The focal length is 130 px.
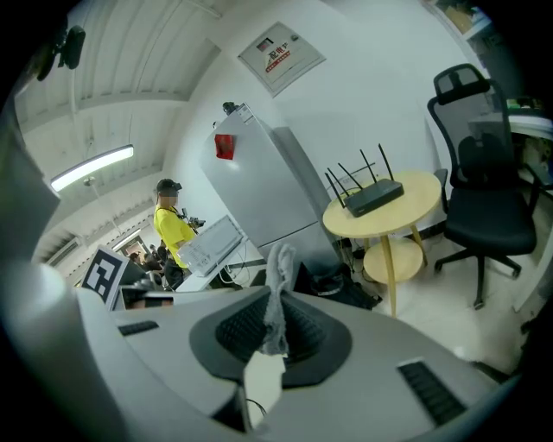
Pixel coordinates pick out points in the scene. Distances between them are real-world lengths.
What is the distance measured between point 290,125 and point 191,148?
1.626 m

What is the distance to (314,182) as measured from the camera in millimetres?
1001

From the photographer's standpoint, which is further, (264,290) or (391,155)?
(391,155)

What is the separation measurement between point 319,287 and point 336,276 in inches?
5.03

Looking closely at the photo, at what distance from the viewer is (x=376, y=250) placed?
79.3 centimetres

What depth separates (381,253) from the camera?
0.745 metres

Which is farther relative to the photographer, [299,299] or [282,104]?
[282,104]

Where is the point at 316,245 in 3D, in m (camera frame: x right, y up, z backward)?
(0.279, -0.175, -0.866)

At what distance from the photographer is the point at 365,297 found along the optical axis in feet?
2.127

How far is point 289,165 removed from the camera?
771mm

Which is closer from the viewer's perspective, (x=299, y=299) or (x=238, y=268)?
(x=299, y=299)

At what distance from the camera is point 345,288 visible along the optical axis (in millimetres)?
698

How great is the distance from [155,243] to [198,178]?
9.353ft

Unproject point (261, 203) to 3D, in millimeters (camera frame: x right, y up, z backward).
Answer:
(-96, 110, -839)

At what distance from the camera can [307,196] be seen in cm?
77.6

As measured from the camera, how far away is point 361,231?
16.72 inches

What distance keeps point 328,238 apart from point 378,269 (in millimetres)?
386

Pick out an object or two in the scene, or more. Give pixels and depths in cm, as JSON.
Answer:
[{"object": "grey cloth", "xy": [276, 289], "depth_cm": 9.7}, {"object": "router", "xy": [374, 197], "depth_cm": 47.0}]
